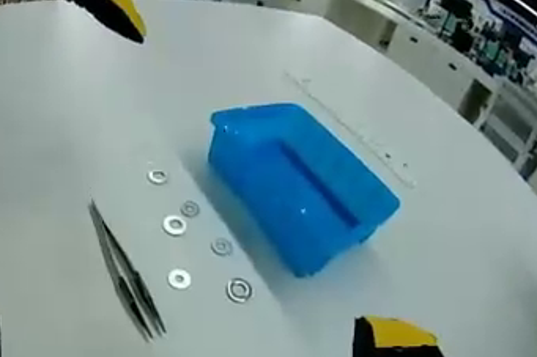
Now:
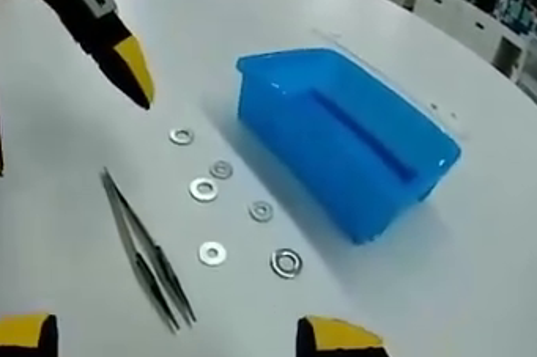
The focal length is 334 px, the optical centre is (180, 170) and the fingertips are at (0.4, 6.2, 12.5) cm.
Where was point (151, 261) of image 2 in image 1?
[130, 283]
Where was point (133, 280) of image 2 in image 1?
[115, 298]
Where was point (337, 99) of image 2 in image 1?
[298, 149]
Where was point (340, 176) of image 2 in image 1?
[290, 223]
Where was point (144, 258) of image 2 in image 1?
[125, 281]
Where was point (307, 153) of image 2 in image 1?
[264, 201]
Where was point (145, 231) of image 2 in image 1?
[126, 258]
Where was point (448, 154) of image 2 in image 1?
[388, 206]
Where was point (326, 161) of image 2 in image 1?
[279, 209]
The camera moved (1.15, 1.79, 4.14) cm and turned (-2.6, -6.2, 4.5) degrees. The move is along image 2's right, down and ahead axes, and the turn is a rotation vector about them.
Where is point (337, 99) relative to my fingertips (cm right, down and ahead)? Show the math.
In image 1: (298, 149)
Lens distortion: too large to triangulate
Estimated depth ≈ 29.9 cm
Right of the camera ≈ 15.6 cm
Down from the camera ≈ -7.0 cm
Offset = (right, down, depth) − fingertips = (15.6, -7.0, 29.9) − (0.4, 6.2, 12.5) = (15.2, -13.2, 17.4) cm
Between the fingers? no
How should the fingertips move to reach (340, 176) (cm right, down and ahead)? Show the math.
In image 1: (290, 223)
Lens distortion: too large to triangulate
Estimated depth ≈ 19.2 cm
Right of the camera ≈ 10.1 cm
Down from the camera ≈ 0.4 cm
Offset = (right, down, depth) − fingertips = (10.1, 0.4, 19.2) − (0.4, 6.2, 12.5) = (9.7, -5.8, 6.7) cm
Between the fingers? no
